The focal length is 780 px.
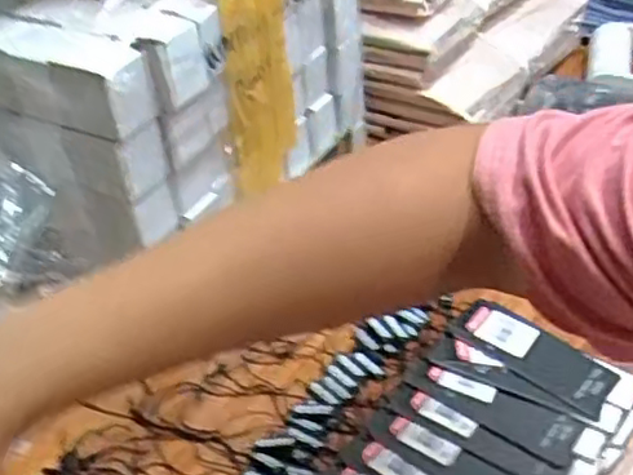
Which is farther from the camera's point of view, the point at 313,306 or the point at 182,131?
the point at 182,131

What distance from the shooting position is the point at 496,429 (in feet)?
1.544

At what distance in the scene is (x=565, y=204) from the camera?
0.293 meters

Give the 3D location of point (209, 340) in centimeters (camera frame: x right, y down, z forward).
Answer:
(-4.4, 4.3, 32.7)

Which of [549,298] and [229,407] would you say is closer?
[549,298]

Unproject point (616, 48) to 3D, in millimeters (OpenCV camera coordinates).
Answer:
(325, -205, 839)

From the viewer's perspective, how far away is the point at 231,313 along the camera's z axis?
32.3cm

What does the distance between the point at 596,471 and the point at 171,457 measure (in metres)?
0.256

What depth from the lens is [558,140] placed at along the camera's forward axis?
30.4 cm

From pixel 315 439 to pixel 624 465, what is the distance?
0.185 meters

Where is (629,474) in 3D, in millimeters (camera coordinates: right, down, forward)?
(184, 139, 460)

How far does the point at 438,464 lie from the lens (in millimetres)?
452

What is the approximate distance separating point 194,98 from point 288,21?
120 mm

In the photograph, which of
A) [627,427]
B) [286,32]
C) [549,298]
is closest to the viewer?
[549,298]

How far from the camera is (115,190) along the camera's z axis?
0.483 m

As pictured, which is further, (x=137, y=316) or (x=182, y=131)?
(x=182, y=131)

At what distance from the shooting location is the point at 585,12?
0.841 metres

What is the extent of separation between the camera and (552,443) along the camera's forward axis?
1.513 ft

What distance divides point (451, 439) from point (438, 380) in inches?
1.79

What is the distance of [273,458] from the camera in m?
0.479

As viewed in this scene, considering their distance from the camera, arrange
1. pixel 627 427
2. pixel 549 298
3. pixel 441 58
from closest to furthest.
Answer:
pixel 549 298 < pixel 627 427 < pixel 441 58

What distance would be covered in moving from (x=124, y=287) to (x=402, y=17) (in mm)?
458

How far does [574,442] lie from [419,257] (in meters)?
0.216
